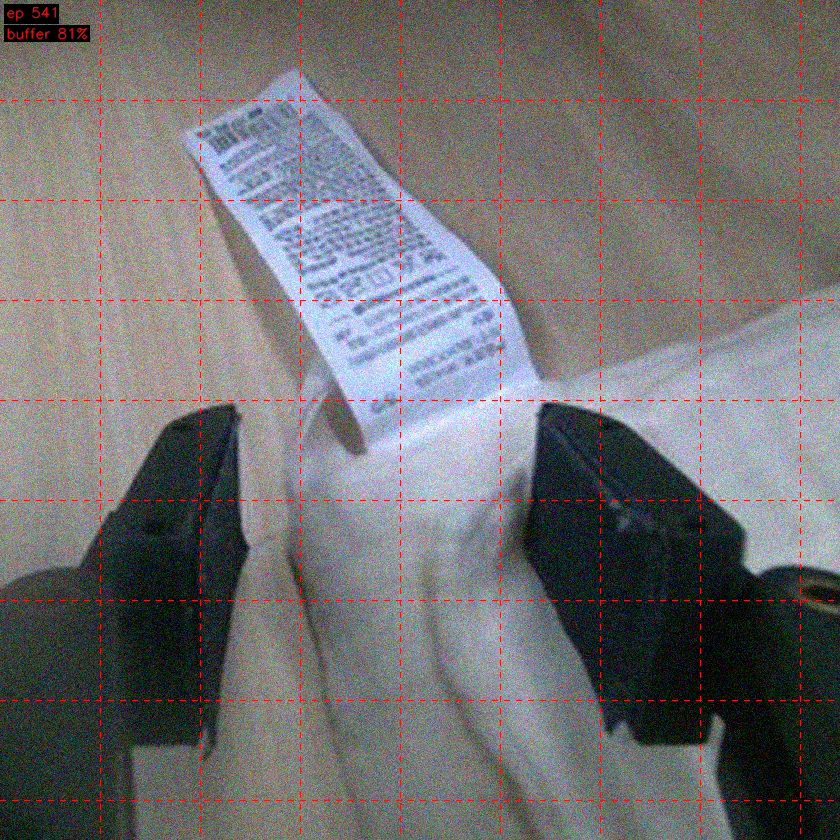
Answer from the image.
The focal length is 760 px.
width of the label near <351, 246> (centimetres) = 3.1
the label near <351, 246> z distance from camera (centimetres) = 14.1
